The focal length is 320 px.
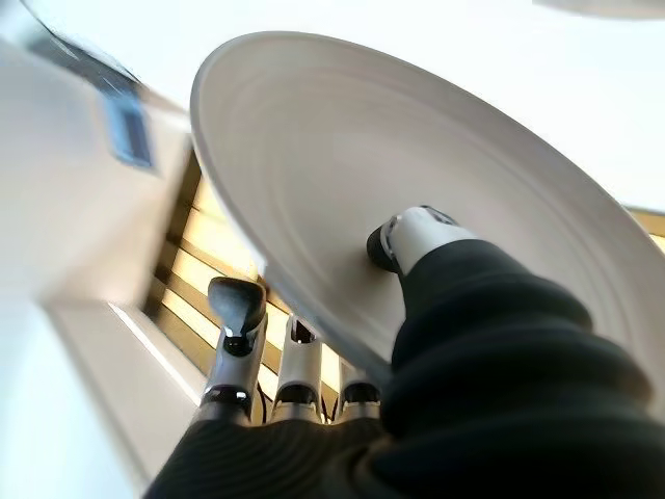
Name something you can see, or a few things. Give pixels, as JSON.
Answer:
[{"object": "white plate", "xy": [343, 197]}]

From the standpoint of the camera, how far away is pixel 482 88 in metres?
0.32
